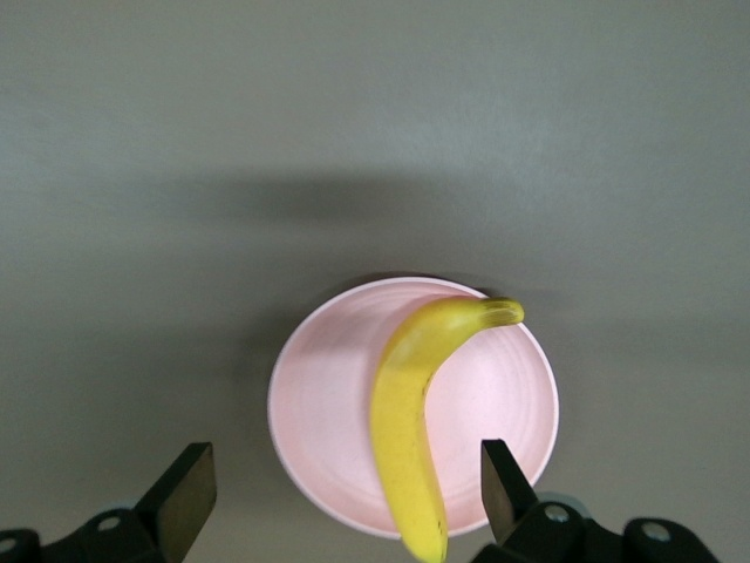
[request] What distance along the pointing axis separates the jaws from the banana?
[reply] approx. 11.5 centimeters
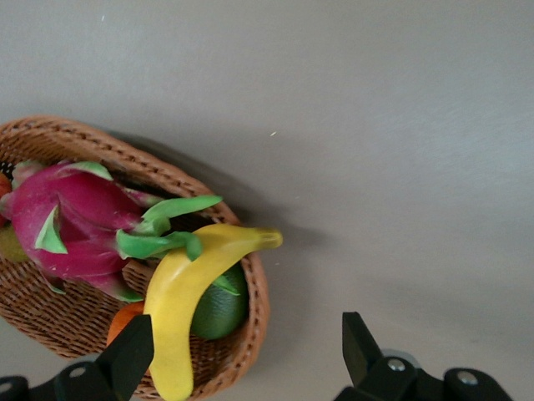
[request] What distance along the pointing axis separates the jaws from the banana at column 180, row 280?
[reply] approx. 7.4 centimeters
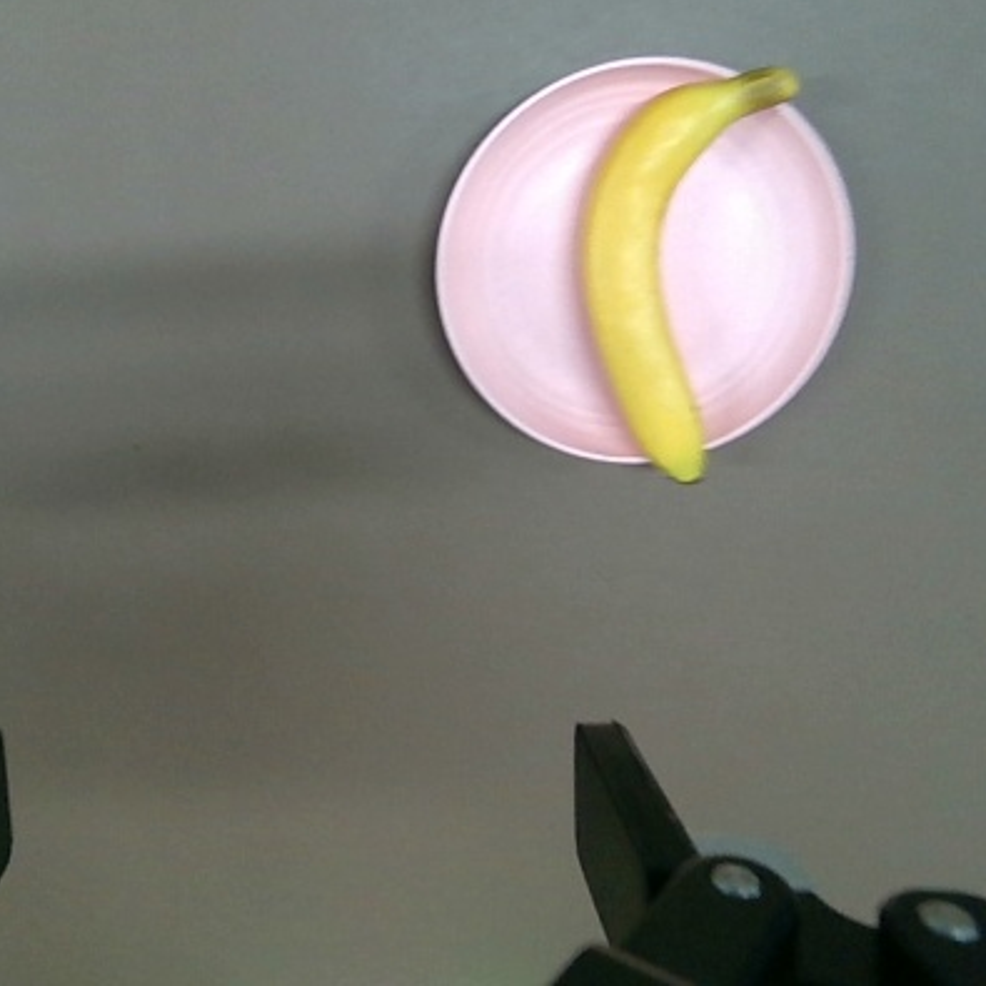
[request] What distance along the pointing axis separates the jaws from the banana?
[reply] approx. 28.9 centimeters
